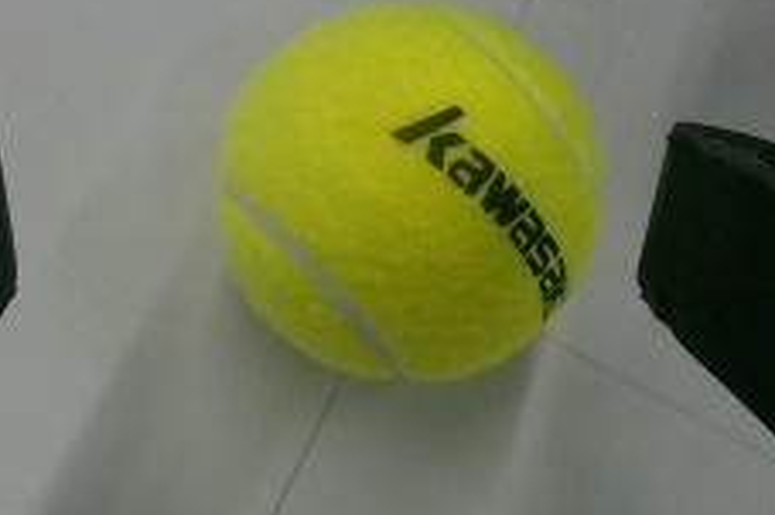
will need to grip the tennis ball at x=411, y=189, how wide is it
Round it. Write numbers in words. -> six centimetres
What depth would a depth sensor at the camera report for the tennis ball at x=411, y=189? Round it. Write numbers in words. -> ten centimetres
